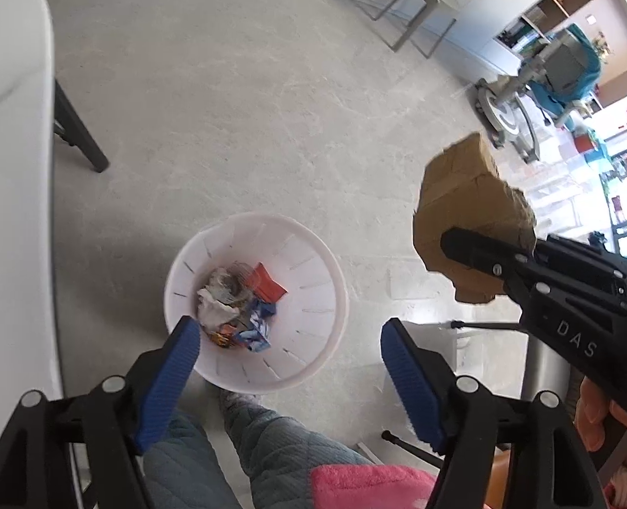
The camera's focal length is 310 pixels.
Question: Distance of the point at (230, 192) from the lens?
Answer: 94.8 centimetres

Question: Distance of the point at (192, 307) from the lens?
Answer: 51.5 centimetres

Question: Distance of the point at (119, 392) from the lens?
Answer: 6.7 centimetres

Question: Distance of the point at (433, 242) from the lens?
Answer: 15.6 centimetres

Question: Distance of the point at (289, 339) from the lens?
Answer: 50.4 centimetres

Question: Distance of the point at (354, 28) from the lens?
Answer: 135.6 centimetres

